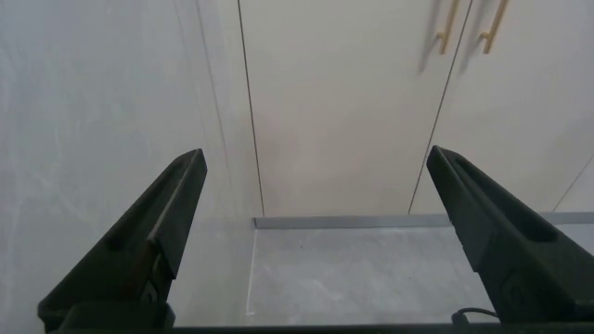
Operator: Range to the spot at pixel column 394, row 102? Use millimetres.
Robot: 612 millimeters
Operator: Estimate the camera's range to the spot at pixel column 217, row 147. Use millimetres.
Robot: 465 millimeters
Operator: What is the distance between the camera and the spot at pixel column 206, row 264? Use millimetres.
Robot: 427 millimeters
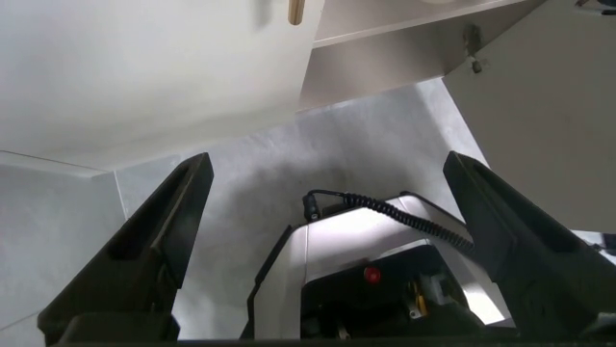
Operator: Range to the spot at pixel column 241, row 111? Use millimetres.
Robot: 430 millimeters
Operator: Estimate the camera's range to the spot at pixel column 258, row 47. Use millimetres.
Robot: 280 millimeters
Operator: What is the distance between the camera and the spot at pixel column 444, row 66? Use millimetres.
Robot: 693 millimeters
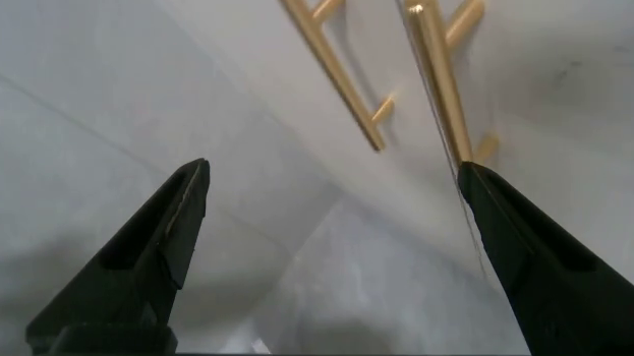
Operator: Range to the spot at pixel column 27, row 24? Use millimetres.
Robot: 376 millimeters
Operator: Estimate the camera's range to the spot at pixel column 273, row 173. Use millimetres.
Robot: 687 millimeters
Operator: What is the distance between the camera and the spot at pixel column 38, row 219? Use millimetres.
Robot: 474 millimeters
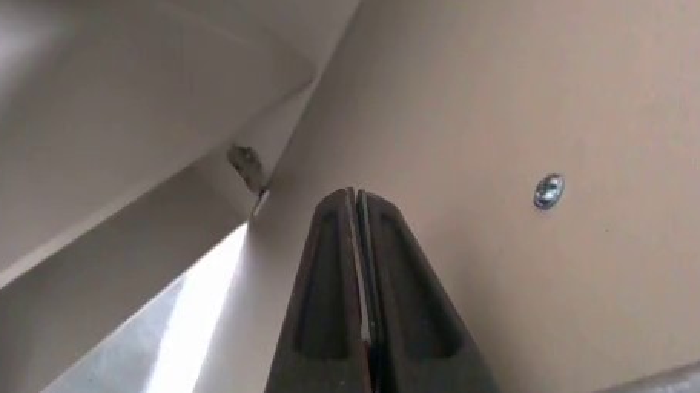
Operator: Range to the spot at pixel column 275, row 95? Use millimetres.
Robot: 458 millimeters
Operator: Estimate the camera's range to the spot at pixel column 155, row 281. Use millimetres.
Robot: 600 millimeters
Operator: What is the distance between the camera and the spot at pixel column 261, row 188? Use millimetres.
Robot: 626 millimeters
